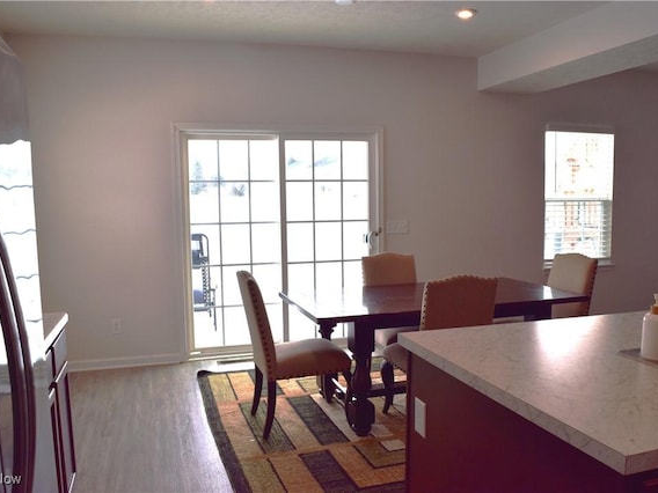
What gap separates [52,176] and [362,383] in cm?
289

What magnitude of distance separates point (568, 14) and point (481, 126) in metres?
1.44

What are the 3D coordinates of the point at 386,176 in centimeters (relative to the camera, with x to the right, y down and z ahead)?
(52, -63, 498)

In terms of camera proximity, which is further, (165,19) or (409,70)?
(409,70)

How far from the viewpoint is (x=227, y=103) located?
14.9 feet

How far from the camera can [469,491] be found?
1.50 m

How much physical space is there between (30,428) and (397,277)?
10.5 ft

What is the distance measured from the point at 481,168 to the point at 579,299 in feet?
6.85

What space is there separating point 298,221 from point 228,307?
96cm

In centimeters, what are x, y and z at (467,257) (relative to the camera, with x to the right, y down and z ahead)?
(133, 11, 531)

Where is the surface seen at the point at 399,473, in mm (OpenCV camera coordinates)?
(340, 1106, 2680)

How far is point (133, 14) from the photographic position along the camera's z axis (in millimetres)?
3773

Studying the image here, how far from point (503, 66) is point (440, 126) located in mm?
733

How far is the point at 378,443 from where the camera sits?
301cm

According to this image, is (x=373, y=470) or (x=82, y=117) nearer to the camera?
(x=373, y=470)

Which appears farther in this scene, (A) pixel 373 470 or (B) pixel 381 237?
(B) pixel 381 237

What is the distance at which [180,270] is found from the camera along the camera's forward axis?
4.54m

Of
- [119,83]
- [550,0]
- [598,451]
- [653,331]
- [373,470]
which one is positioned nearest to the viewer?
[598,451]

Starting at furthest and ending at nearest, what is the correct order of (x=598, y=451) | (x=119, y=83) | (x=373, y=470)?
(x=119, y=83)
(x=373, y=470)
(x=598, y=451)

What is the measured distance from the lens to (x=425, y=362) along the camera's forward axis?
1719 millimetres

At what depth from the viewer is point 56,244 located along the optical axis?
4296 mm

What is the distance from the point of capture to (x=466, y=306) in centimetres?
293

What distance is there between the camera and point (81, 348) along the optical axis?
440 cm
